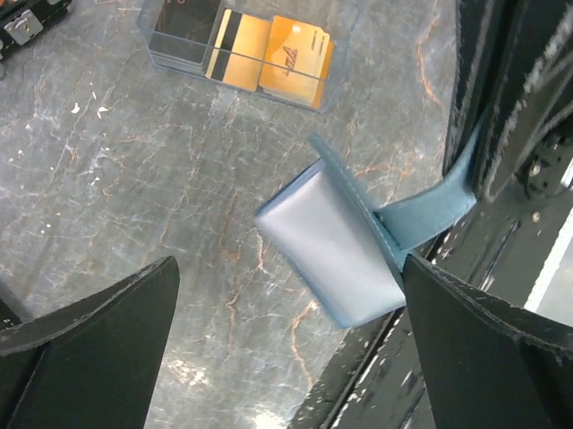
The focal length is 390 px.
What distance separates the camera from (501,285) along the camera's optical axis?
41.3cm

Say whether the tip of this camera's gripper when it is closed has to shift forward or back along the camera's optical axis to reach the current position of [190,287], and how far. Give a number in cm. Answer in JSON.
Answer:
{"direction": "forward", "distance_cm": 22.2}

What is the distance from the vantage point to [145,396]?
115 mm

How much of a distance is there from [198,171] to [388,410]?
0.990ft

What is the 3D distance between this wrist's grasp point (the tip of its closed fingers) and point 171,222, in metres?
0.257

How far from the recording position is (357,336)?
387 millimetres

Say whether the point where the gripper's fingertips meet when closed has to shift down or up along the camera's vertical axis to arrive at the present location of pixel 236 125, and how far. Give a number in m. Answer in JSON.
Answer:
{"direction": "up", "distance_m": 0.113}

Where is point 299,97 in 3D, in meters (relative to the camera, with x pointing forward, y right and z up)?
(0.419, 0.014, 0.126)

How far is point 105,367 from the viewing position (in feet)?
0.296

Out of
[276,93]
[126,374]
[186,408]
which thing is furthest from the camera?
[276,93]

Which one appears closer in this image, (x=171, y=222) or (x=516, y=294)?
(x=171, y=222)

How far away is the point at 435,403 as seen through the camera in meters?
0.114

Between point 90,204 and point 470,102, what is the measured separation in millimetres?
355

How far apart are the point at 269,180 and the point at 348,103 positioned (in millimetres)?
130

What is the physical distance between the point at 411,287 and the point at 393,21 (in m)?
0.426

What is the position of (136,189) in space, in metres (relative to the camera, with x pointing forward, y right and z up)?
(0.382, -0.146, 0.025)

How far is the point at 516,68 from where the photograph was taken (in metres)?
0.100

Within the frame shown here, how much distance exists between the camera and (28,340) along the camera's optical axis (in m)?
0.072

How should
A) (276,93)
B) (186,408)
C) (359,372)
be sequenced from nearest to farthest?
(186,408), (359,372), (276,93)

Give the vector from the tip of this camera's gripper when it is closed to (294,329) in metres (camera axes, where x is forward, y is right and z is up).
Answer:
(0.228, 0.006, -0.093)

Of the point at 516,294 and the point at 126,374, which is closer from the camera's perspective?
the point at 126,374

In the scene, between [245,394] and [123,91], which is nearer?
[245,394]

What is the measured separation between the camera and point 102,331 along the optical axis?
0.089 meters

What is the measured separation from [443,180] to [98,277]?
1.087 ft

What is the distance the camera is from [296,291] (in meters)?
0.385

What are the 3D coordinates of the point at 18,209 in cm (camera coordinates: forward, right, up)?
(36.2, -24.8, 0.5)
